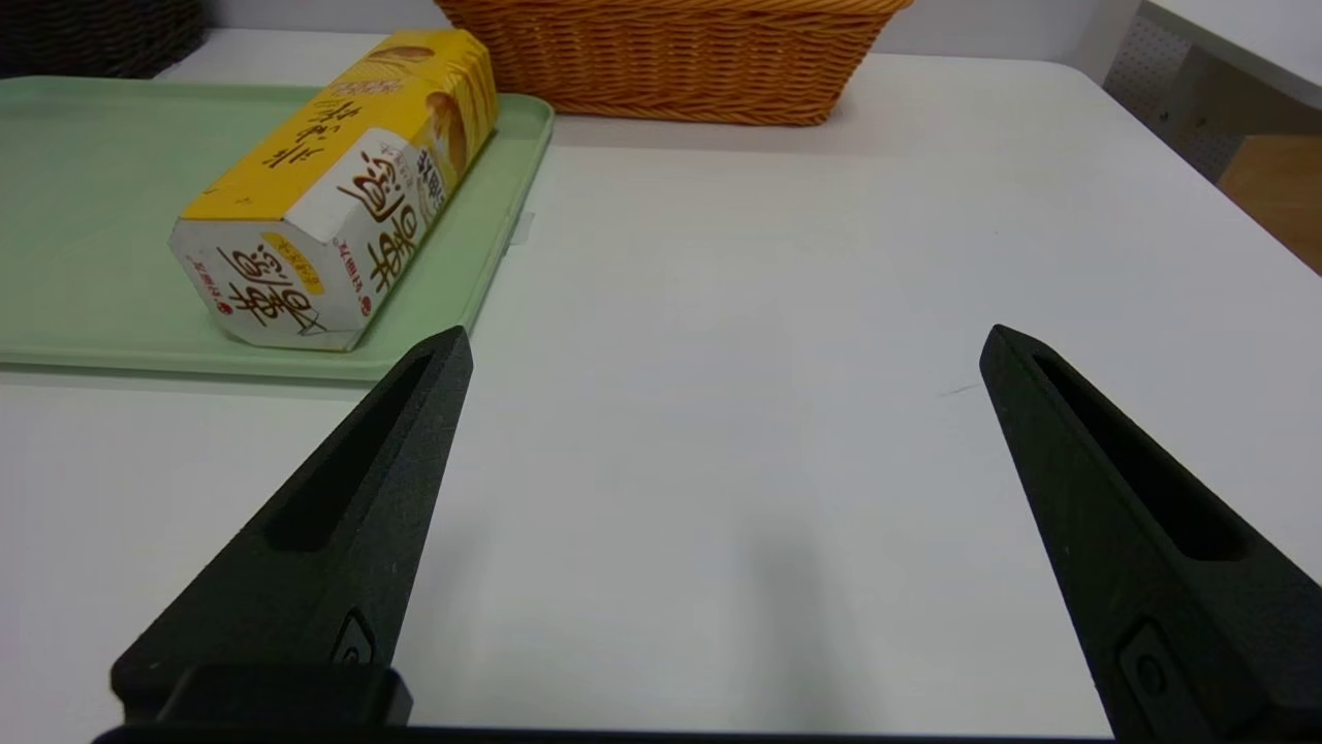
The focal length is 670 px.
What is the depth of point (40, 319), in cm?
28.1
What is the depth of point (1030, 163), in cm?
41.9
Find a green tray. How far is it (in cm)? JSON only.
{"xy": [117, 146], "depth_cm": 39.5}
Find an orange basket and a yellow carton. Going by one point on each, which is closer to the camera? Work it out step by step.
Orange basket: pixel (690, 60), depth ≈ 40.7 cm
Yellow carton: pixel (295, 239), depth ≈ 23.1 cm
Depths: 23.1 < 40.7
Answer: yellow carton
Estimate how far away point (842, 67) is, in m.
0.406
